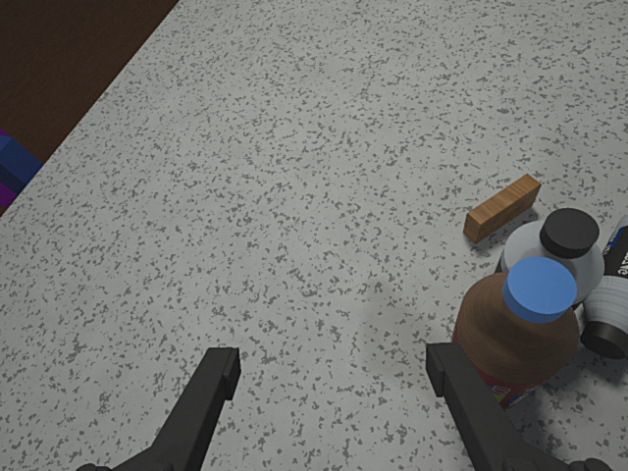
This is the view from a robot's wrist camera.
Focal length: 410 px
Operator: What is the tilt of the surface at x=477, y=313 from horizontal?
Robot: 61°
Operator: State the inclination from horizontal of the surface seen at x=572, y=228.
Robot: 0°
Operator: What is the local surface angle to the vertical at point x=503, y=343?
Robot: 29°
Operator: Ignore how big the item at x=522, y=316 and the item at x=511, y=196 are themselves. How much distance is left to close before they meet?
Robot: 87 mm
